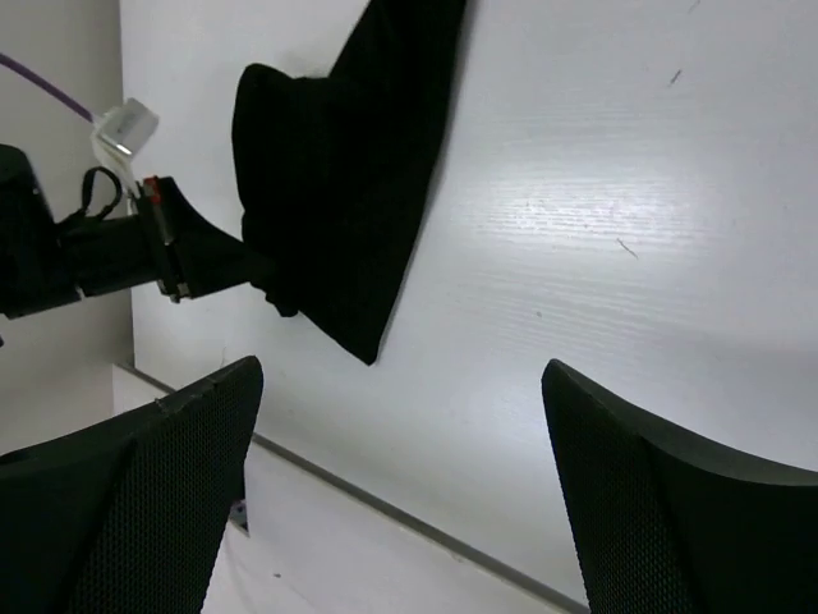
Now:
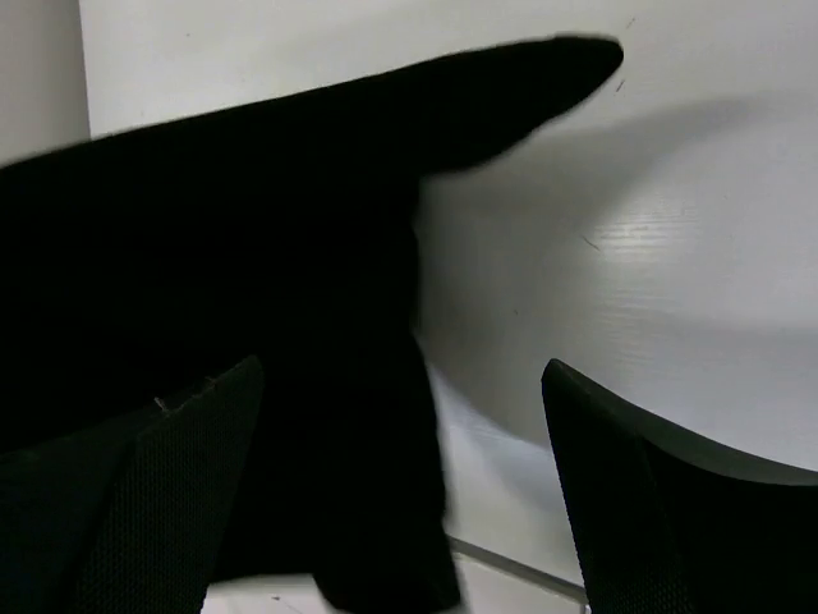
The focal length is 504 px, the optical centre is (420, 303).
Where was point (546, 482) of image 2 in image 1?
[555, 495]
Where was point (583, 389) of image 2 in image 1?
on the gripper
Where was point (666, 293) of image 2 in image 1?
[705, 309]
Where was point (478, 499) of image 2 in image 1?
[483, 503]
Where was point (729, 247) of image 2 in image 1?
[782, 265]
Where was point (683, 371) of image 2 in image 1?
[715, 395]
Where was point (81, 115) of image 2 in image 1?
[113, 75]
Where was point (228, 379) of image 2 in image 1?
on the gripper
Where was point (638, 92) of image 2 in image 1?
[695, 84]
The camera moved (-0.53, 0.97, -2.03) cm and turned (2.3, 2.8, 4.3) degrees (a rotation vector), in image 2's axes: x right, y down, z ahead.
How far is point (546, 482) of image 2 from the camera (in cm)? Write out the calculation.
Match in image 1: (555, 495)
Lens distortion: small
Without the rotation = (555, 495) rotated by (-2.3, -2.8, -4.3) degrees = (546, 506)
Parallax in y = 506 − 482 = 24 px
Pixels from centre = 506 − 303 = 203 px
Depth = (focal length × move down − pixels from centre × move ahead) / parallax = (504 × 0.97 − 203 × (-2.03)) / 24 = (488.88 − (-412.09)) / 24 = 900.97 / 24 = 37.5 cm
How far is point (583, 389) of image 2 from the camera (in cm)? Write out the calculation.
Match in image 1: it moves with the camera, so can't triangulate
Estimated depth ≈ 11.7 cm
